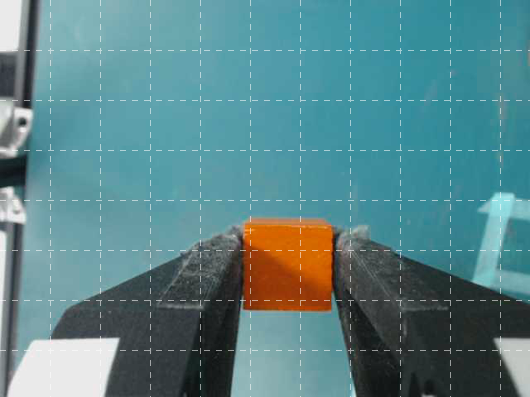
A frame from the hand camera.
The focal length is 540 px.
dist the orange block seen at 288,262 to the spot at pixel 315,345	241 millimeters.
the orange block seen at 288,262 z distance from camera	135 millimeters.
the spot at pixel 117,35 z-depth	321 millimeters.
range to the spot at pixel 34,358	72 millimeters.
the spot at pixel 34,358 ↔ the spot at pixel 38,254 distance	308 millimeters.
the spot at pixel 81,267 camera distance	357 millimeters.
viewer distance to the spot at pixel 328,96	320 millimeters.
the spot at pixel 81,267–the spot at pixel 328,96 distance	195 millimeters.
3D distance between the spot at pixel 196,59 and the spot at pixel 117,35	49 millimeters.
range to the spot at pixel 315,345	361 millimeters.
